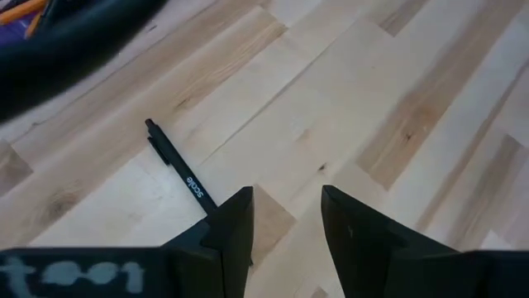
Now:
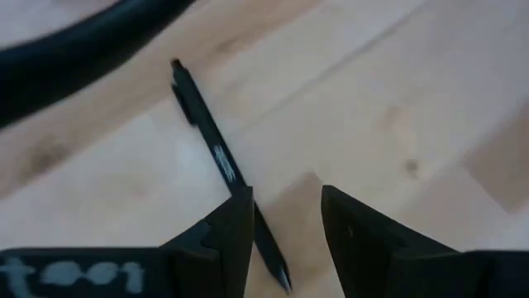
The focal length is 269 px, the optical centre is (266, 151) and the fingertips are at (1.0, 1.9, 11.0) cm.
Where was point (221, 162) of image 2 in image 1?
[194, 189]
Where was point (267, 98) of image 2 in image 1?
[219, 137]
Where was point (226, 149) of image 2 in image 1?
[195, 179]
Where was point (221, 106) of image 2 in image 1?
[186, 148]
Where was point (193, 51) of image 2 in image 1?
[160, 111]
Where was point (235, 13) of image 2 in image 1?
[187, 78]
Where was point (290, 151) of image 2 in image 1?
[240, 172]
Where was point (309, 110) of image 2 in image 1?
[250, 141]
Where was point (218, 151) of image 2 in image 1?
[190, 181]
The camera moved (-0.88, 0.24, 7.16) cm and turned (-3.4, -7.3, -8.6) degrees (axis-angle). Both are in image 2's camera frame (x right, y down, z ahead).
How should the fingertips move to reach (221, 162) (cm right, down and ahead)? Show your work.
In image 1: (194, 189)
Lens distortion: small
Corrected for the turn = (194, 189) rotated by (3.4, 7.3, 8.6) degrees = (226, 164)
Disparity in x = 226 - 221 = 5 px, too small to triangulate
Depth by eye ~ 14.5 cm
Right of the camera = (x - centre x) * depth / focal length = (221 - 266) * 14.5 / 269 = -2.4 cm
Down from the camera = (y - centre y) * depth / focal length = (162 - 151) * 14.5 / 269 = 0.6 cm
From the fingertips = (right, down, depth) - fingertips = (-2.4, 0.6, 14.5) - (1.0, 1.9, 11.0) = (-3.4, -1.3, 3.5) cm
Would the fingertips close on that exact spot? no
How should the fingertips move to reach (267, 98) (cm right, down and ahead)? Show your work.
In image 1: (219, 137)
Lens distortion: small
Corrected for the turn = (219, 137) rotated by (3.4, 7.3, 8.6) degrees = (257, 117)
Disparity in y = 117 - 98 = 19 px
Pixels from centre = 117 - 151 = -34 px
Depth = (focal length * move down - pixels from centre * move ahead) / disparity = (269 * 0.24 - (-34) * 7.16) / 19 = (64.56 - (-243.44)) / 19 = 308 / 19 = 16.2 cm
Right of the camera = (x - centre x) * depth / focal length = (267 - 266) * 16.2 / 269 = 0.1 cm
Down from the camera = (y - centre y) * depth / focal length = (98 - 151) * 16.2 / 269 = -3.2 cm
From the fingertips = (right, down, depth) - fingertips = (0.1, -3.2, 16.2) - (1.0, 1.9, 11.0) = (-0.9, -5.1, 5.2) cm
Would the fingertips close on that exact spot? no
